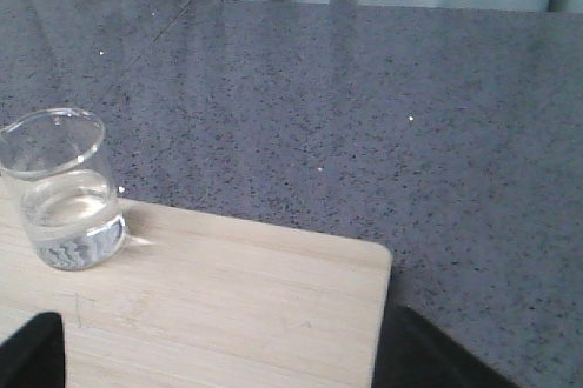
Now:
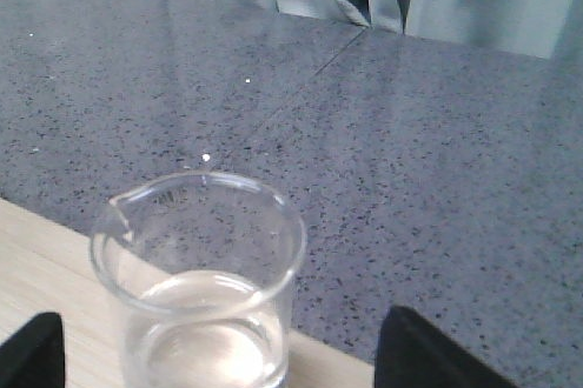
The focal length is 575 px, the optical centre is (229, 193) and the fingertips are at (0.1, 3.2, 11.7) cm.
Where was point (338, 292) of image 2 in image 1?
[167, 181]
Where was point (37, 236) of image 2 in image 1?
out of view
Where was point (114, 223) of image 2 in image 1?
[0, 143]
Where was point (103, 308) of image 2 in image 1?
[11, 211]
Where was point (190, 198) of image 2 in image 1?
[45, 127]
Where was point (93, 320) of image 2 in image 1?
[6, 218]
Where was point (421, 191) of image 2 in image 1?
[224, 111]
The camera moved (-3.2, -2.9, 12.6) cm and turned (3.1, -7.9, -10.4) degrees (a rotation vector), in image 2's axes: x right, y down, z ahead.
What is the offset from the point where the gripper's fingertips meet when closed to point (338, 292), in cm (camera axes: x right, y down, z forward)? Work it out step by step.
In image 1: (167, 181)
Lens distortion: small
Without the rotation = (167, 181) rotated by (-3.1, 7.9, 10.4) degrees = (246, 208)
Disparity in x = 246 - 338 = -92 px
Pixels from centre = 246 - 229 = 17 px
Depth = (focal length × move right - pixels from centre × move ahead) / disparity = (575 × (-3.2) - 17 × 12.6) / (-92) = (-1840 - 214.2) / (-92) = -2054.2 / (-92) = 22.3 cm
Right of the camera = (x - centre x) × depth / focal length = (338 - 229) × 22.3 / 575 = 4.2 cm
Down from the camera = (y - centre y) × depth / focal length = (292 - 193) × 22.3 / 575 = 3.8 cm
From the fingertips = (right, down, depth) - fingertips = (4.2, 3.8, 22.3) - (0.1, 3.2, 11.7) = (4.1, 0.6, 10.6) cm
If I closed now, would that point be between the fingertips? no
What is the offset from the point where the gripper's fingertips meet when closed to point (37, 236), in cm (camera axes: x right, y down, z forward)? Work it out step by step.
In image 1: out of view, so can't triangulate
Depth ≈ 22.4 cm
Right of the camera = (x - centre x) × depth / focal length = (37 - 229) × 22.4 / 575 = -7.5 cm
Down from the camera = (y - centre y) × depth / focal length = (236 - 193) × 22.4 / 575 = 1.7 cm
From the fingertips = (right, down, depth) - fingertips = (-7.5, 1.7, 22.4) - (0.1, 3.2, 11.7) = (-7.6, -1.5, 10.7) cm
If I closed now, would that point be between the fingertips? no
